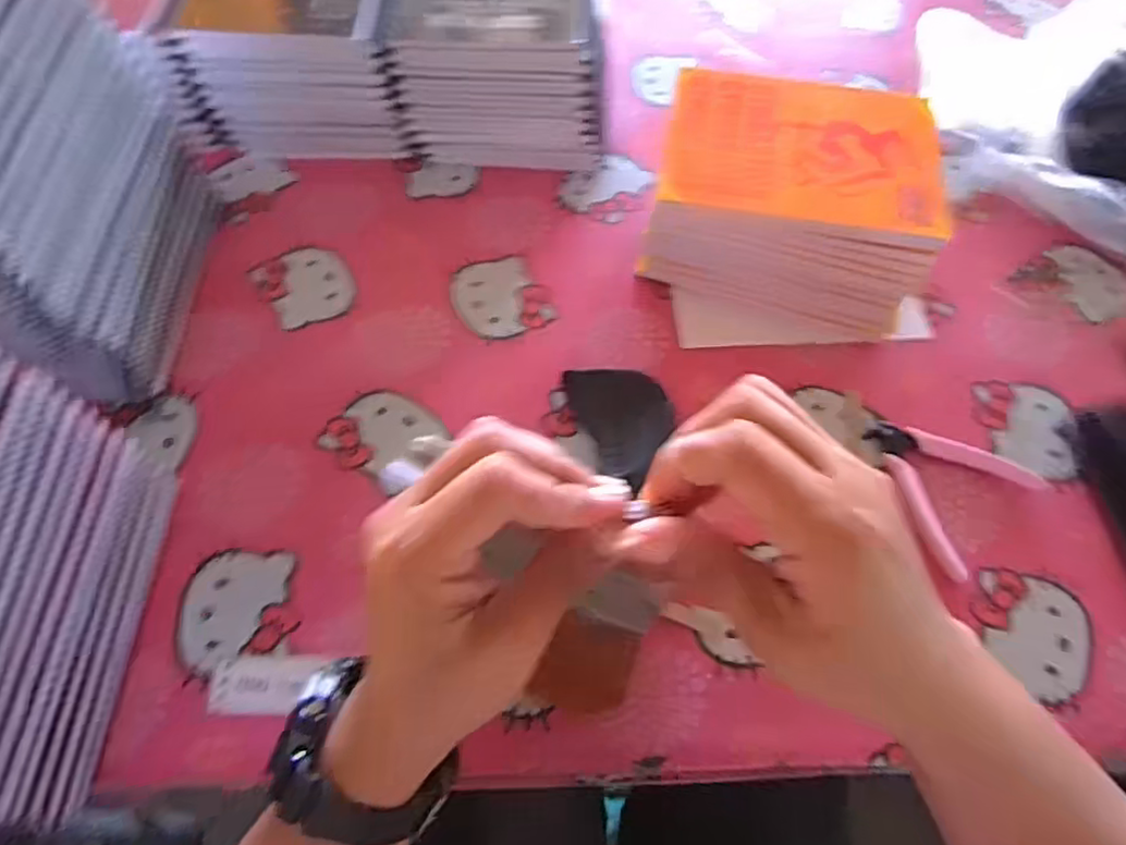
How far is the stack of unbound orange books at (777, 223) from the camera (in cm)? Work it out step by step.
Opposite edges: (649, 217), (952, 217)
Physical size across the view ≈ 23.5 cm
Size in pixels = 952 - 649 = 303 px
Focal length ≈ 700 px
Distance = focal length · physical size / size in pixels = 700 · 23.5 / 303 = 54.3 cm
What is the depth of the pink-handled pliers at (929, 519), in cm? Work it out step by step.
Opposite edges: (863, 434), (1046, 486)
Physical size across the view ≈ 13.0 cm
Size in pixels = √((1046 - 863)² + (486 - 434)²) = 190 px
Distance = focal length · physical size / size in pixels = 700 · 13.0 / 190 = 47.9 cm
